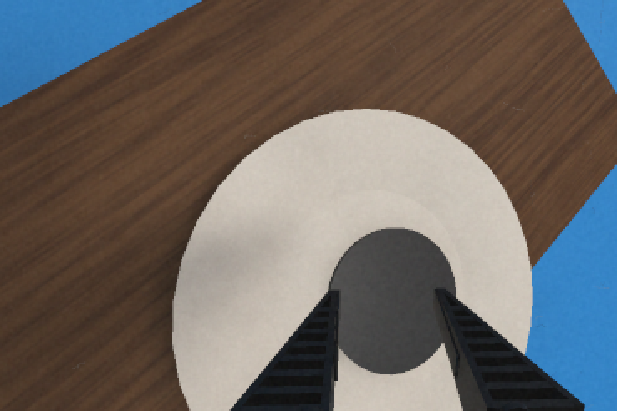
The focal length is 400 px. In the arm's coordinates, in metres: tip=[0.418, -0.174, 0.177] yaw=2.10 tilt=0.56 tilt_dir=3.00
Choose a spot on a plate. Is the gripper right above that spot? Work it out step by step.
Plate: pixel (305, 236)
Spot straight below the gripper: (295, 262)
Offset right in the picture: about 0.005 m
Offset up in the picture: about 0.014 m
Picture right, in the arm's axes = (cos(yaw), sin(yaw)) = (cos(2.10), sin(2.10)) = (-0.505, 0.863)
Picture up, in the arm's axes = (-sin(yaw), cos(yaw)) = (-0.863, -0.505)
Move = offset right * picture right + offset up * picture up = 0.005 * (-0.505, 0.863) + 0.014 * (-0.863, -0.505) = (-0.015, -0.003) m
Target = tip + move = (0.418, -0.174) + (-0.015, -0.003) = (0.403, -0.177) m
Length of the move = sqrt((-0.015)^2 + (-0.003)^2) = 0.015 m
Lined up (within 0.02 m)? 0.015 < 0.02, so yes
